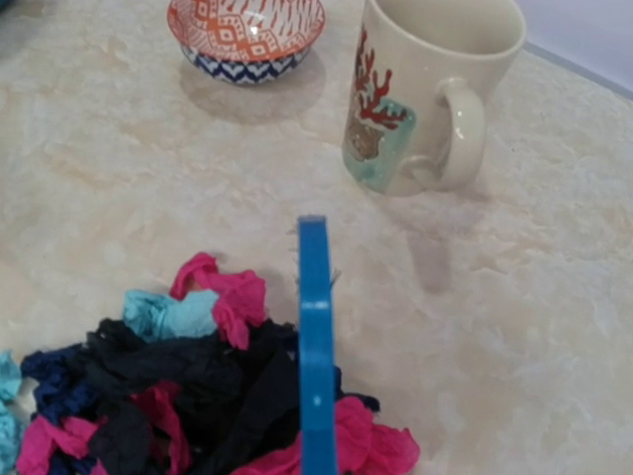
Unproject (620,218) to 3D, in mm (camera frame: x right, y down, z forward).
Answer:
(249, -15, 384)

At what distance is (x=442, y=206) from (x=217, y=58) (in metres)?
0.19

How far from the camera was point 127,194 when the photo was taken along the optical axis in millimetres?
335

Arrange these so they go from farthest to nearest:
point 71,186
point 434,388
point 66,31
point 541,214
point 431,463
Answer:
point 66,31, point 541,214, point 71,186, point 434,388, point 431,463

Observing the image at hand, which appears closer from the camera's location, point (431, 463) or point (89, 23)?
point (431, 463)

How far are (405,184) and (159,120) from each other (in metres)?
0.19

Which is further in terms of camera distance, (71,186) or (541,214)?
(541,214)

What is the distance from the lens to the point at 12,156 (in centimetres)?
33.8

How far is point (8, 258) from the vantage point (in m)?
0.30

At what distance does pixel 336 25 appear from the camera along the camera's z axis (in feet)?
1.49

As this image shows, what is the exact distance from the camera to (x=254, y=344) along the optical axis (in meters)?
0.23

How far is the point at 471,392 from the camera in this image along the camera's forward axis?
0.30m

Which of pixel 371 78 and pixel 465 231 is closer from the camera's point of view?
pixel 371 78

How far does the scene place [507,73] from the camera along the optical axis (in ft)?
1.49

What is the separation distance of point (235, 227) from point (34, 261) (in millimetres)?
133

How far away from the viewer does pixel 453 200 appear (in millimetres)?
368

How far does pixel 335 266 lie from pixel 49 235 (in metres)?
0.19

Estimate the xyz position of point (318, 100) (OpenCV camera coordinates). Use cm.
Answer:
(0.2, -10.9, 40.1)

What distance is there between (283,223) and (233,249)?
0.04 meters

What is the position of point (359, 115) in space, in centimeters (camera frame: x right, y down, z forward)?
(2.7, -7.6, 31.5)

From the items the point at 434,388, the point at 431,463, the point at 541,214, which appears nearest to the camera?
the point at 431,463

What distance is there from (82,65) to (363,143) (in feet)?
0.81

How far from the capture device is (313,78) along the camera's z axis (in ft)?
1.35
